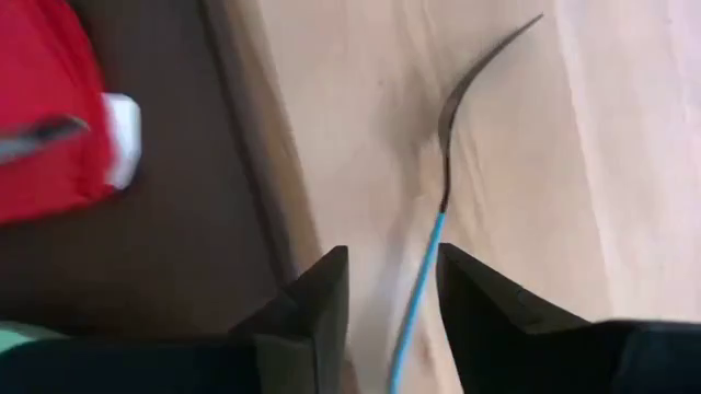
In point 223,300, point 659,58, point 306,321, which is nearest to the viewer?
point 306,321

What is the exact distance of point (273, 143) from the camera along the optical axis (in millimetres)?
184

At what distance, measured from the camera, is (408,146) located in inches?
6.87

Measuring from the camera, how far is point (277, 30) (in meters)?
0.177

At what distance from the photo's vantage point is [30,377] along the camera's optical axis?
0.114 feet

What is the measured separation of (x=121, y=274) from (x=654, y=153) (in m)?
0.280

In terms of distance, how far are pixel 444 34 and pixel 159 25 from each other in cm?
14.5

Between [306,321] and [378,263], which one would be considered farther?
[378,263]

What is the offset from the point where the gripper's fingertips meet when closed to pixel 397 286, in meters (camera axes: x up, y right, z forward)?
(-0.027, 0.010, 0.074)

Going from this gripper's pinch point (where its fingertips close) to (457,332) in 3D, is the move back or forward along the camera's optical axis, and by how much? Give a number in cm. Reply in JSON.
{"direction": "back", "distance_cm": 2.6}

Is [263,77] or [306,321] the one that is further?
[263,77]

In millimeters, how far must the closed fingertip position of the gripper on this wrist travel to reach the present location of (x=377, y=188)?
74

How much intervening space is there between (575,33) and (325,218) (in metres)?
0.145

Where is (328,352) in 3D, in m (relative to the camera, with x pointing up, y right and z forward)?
(-0.030, -0.005, 0.068)

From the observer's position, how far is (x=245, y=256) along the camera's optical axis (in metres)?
0.189

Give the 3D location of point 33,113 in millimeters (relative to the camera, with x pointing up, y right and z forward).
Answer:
(44, -169, 184)

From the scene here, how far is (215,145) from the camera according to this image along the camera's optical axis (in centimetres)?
18.5

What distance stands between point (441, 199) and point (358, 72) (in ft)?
0.245

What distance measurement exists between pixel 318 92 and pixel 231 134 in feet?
0.163

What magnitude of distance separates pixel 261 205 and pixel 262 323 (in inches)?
5.13

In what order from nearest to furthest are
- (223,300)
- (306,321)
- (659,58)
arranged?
1. (306,321)
2. (659,58)
3. (223,300)

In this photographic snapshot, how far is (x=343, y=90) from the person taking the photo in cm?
17.6

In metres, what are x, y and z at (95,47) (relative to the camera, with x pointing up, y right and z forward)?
(0.081, -0.140, 0.188)

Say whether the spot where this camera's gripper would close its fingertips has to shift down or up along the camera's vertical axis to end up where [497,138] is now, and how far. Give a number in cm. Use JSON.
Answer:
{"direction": "up", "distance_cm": 4.7}

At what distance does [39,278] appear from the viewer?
0.685 feet

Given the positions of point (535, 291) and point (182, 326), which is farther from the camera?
point (182, 326)

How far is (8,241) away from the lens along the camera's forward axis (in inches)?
8.23
